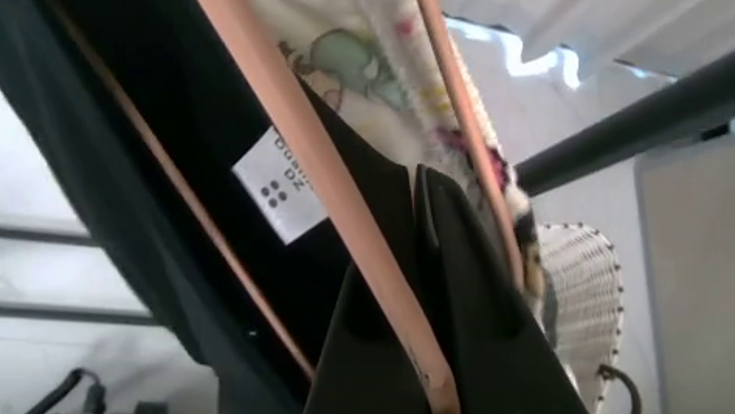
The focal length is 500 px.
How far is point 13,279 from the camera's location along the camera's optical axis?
963mm

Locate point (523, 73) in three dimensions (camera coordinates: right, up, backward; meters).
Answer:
(0.431, 0.369, -1.378)

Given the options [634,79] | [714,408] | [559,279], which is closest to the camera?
[559,279]

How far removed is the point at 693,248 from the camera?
1243 millimetres

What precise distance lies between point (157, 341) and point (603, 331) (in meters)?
0.825

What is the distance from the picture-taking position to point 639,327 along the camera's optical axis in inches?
51.10

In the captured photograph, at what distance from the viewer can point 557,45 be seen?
4.401 feet

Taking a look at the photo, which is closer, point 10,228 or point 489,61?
point 10,228

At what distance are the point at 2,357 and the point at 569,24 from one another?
1.444 metres

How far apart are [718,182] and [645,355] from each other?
0.471m

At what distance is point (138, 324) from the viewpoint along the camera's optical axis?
3.276ft

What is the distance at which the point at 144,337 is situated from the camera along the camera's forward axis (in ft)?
3.291

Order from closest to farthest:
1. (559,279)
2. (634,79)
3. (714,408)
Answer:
(559,279) → (714,408) → (634,79)

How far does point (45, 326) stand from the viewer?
95.9 cm

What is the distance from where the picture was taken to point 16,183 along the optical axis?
100.1 cm

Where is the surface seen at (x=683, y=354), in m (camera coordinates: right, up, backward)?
(0.782, -0.365, -1.234)

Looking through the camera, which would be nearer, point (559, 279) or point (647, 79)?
point (559, 279)

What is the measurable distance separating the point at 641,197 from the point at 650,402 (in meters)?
0.537

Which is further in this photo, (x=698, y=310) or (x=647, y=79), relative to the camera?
(x=647, y=79)

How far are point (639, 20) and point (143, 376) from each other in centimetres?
137.6

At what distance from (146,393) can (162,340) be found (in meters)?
0.103

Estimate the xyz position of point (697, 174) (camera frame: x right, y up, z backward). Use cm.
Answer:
(84.0, 8.3, -126.2)

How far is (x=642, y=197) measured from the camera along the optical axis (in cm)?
138.6
